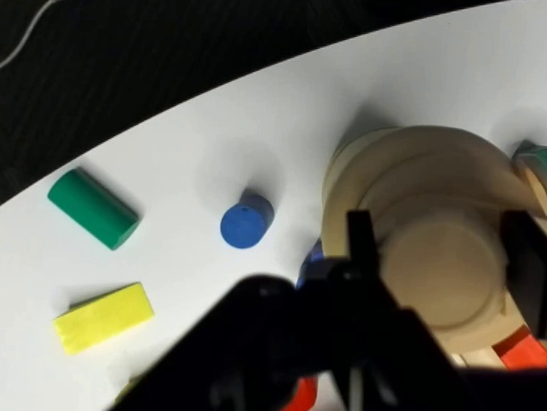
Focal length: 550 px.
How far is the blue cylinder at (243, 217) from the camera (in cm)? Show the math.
Real size: about 2.8 cm
Endpoints: (231, 207), (263, 235)
Size in the image = sqrt((263 - 231)^2 + (235 - 207)^2) = 43 px
Distance = focal length * real size / size in the image = 550 * 2.8 / 43 = 35.8 cm
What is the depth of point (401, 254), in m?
0.155
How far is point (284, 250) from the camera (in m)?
0.426
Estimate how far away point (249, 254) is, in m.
0.427
